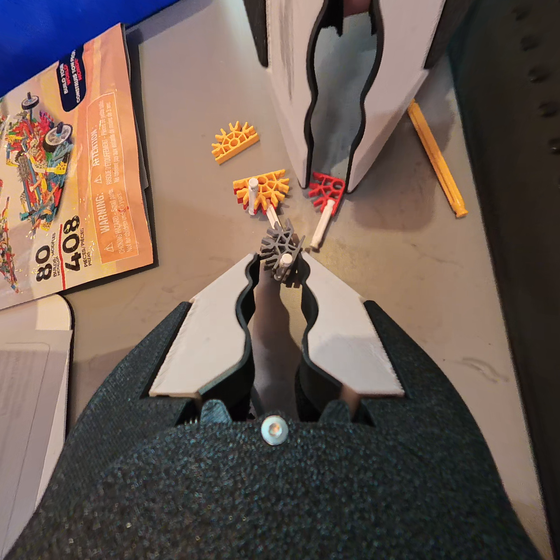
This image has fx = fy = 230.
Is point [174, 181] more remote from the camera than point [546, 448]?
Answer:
Yes.
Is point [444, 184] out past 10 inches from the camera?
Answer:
No.
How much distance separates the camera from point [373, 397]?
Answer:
I'd estimate 2.5 inches.
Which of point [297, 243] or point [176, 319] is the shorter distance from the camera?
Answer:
Should be point [176, 319].
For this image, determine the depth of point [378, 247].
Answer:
Point [378, 247] sits about 5.9 inches away.
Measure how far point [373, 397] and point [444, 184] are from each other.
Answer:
About 5.7 inches, straight-line.
